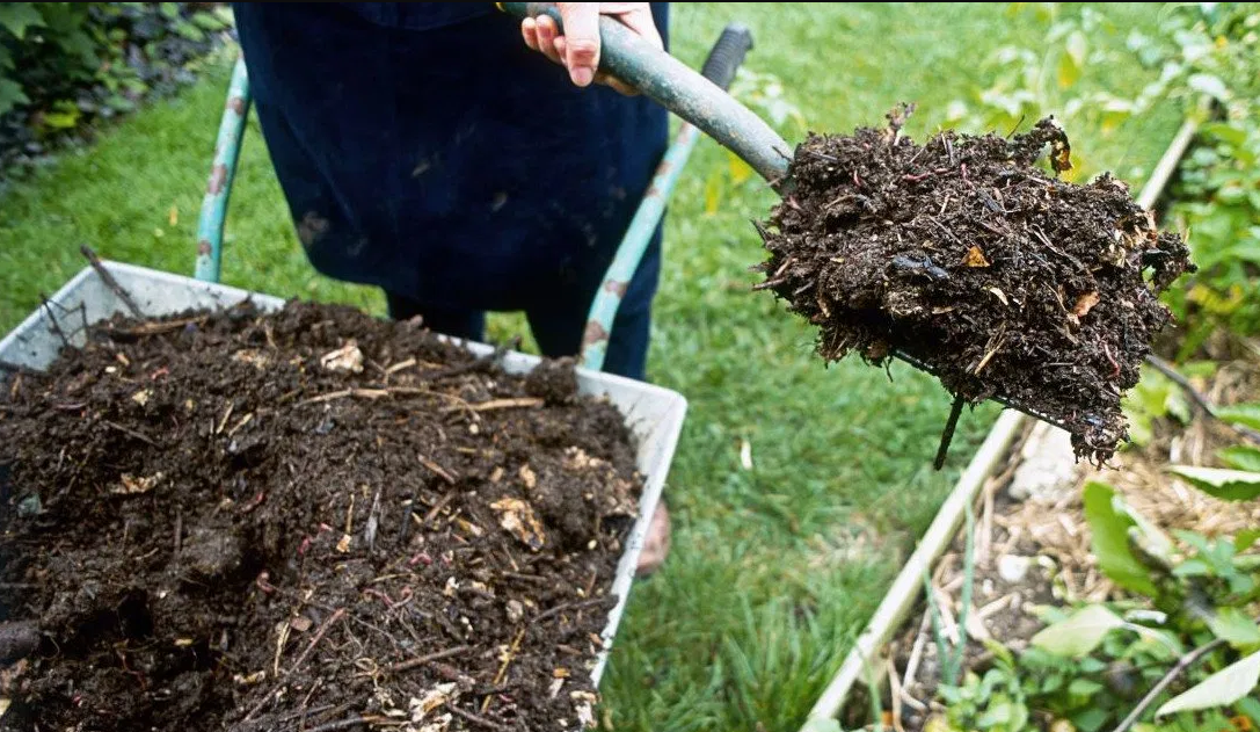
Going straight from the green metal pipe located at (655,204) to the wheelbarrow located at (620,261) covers 7 centimetres.
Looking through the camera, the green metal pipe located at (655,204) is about 126 centimetres away.
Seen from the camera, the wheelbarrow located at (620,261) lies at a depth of 125 centimetres.
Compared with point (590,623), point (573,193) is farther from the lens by 25 centimetres.
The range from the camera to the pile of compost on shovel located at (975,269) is 92 centimetres.
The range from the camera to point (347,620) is 102 centimetres.
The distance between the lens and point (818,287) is 96 centimetres.
